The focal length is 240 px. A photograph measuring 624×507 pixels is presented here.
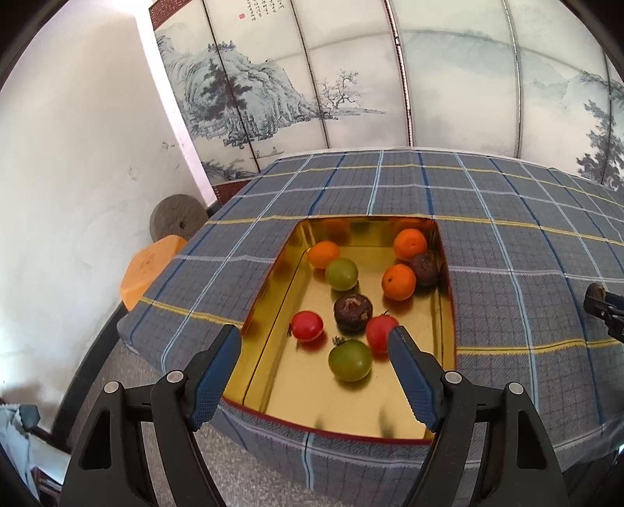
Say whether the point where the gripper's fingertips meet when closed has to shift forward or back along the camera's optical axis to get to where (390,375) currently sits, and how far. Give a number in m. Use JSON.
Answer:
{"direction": "forward", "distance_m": 0.057}

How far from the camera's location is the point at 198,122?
1273mm

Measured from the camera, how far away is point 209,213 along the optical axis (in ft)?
5.86

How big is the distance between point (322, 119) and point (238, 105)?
0.52 m

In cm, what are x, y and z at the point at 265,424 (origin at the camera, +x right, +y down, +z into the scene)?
(-4.3, 14.6, 17.9)

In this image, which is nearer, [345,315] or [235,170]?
[345,315]

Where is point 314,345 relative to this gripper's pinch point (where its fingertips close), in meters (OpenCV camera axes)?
(0.002, 0.047, 0.098)

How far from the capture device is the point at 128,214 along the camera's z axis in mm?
1159

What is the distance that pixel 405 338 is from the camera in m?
0.10

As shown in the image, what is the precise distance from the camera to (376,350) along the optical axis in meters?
0.20

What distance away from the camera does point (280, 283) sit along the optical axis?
268 millimetres

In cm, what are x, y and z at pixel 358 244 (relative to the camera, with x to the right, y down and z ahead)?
(6.0, -2.5, 31.4)

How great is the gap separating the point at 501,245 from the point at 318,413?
0.31m

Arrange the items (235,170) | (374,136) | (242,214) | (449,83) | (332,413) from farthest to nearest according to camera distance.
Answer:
(235,170)
(374,136)
(449,83)
(242,214)
(332,413)

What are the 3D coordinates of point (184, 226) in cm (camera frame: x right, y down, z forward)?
(-88.4, -25.5, 147.1)

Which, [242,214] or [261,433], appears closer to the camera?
[261,433]

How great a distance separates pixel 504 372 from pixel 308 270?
25.5 centimetres

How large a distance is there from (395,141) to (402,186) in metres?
0.64

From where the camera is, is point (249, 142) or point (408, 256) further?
point (249, 142)

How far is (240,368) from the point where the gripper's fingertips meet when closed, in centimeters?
10.7

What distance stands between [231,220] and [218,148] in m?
1.25

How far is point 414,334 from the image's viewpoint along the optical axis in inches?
8.28

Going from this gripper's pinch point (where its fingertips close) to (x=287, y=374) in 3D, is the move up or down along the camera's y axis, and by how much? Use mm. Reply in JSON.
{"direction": "down", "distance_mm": 71}

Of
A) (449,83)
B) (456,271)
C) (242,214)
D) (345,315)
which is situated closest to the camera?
(345,315)

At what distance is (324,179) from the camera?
506 millimetres

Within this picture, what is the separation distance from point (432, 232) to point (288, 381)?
0.23 meters

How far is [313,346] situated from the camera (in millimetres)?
228
